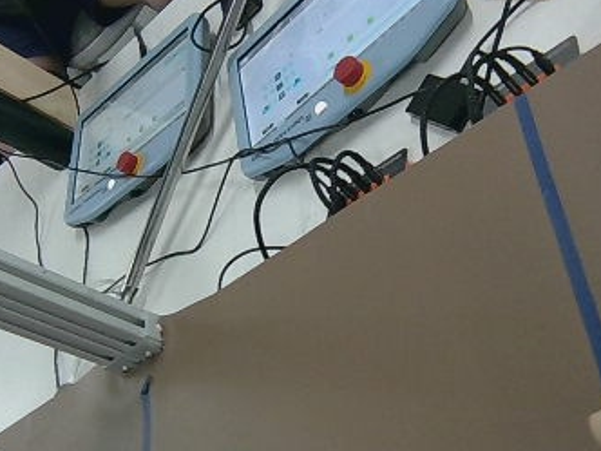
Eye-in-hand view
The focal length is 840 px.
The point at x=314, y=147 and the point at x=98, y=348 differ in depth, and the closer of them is the point at x=98, y=348.
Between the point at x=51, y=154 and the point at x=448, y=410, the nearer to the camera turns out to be the point at x=448, y=410.
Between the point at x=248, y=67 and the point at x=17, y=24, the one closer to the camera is the point at x=248, y=67.
